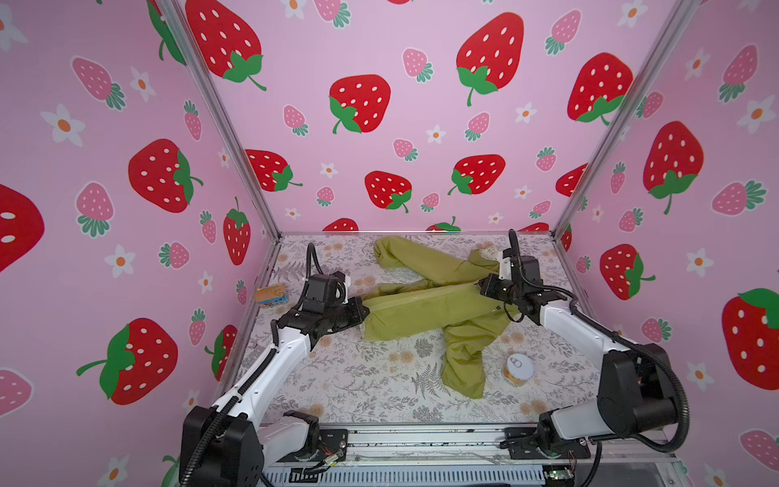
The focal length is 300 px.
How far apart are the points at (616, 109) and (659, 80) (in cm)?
10.9
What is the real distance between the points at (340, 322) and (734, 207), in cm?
86.7
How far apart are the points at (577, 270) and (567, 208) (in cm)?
24.9
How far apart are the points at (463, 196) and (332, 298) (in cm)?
69.8
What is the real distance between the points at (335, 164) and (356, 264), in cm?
37.3
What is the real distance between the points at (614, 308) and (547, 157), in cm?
54.4
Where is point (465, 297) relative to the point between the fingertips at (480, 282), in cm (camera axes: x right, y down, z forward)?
-4.7, 4.6, -0.2
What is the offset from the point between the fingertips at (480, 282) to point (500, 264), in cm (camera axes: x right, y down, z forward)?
3.5, -5.5, -8.3
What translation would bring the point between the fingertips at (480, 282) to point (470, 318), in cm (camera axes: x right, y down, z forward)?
-2.8, 11.3, 1.0
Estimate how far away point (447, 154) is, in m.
1.01
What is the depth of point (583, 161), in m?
1.03
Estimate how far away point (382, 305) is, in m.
0.85
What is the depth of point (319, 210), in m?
1.18
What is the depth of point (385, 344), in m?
0.93
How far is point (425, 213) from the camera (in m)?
1.20
